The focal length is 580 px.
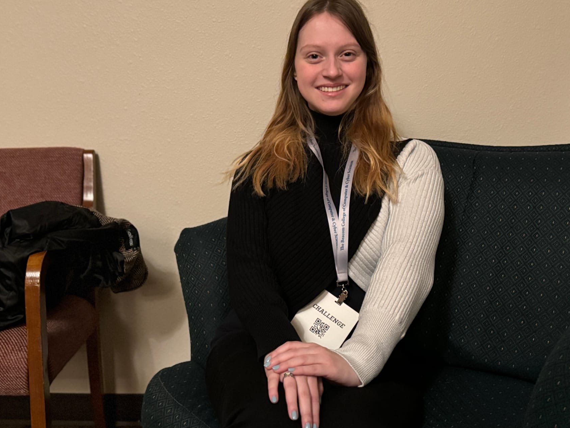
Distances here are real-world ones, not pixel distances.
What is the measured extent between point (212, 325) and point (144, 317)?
0.79 meters

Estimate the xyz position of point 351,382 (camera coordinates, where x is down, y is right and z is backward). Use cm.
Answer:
(32, 13, -110)

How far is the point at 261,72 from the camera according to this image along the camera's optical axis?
1.93 m

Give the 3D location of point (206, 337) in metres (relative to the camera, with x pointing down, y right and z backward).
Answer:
(0.30, -0.19, -1.40)

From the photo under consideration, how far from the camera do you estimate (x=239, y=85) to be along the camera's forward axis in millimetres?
1940

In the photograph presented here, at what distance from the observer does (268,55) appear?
192 centimetres

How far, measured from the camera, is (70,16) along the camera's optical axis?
1.92 metres

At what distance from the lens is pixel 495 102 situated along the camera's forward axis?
6.31ft

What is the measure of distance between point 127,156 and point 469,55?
120 cm

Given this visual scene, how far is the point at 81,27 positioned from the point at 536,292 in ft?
5.30

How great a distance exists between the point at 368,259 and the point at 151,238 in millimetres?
971

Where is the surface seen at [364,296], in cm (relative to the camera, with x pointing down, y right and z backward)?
(19, 19, -135)

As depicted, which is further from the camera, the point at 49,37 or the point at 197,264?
the point at 49,37

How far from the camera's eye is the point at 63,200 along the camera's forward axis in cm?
190

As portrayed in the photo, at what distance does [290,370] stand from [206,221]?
107 centimetres

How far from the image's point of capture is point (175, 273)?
2.07 meters

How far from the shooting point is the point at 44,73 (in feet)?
6.43

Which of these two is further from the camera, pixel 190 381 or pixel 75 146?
pixel 75 146

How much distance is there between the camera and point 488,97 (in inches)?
75.6

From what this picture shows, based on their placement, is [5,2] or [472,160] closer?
[472,160]

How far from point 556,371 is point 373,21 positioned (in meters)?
1.32
